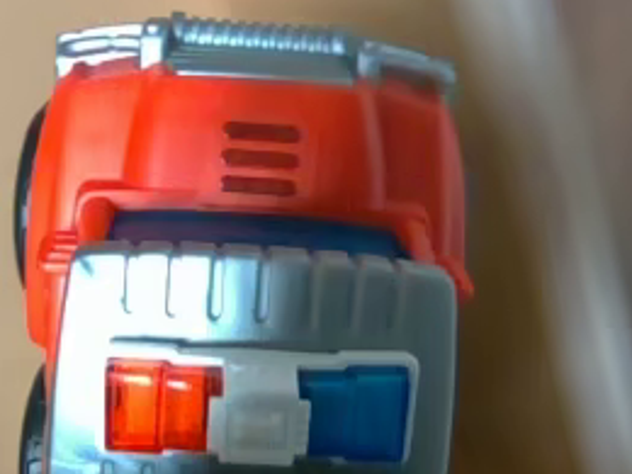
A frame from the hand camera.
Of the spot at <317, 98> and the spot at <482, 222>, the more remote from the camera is the spot at <482, 222>.
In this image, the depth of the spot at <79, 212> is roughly 8.3 centimetres.
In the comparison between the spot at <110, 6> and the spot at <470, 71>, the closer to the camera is the spot at <110, 6>.
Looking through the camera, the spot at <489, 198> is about 25.6 centimetres away.
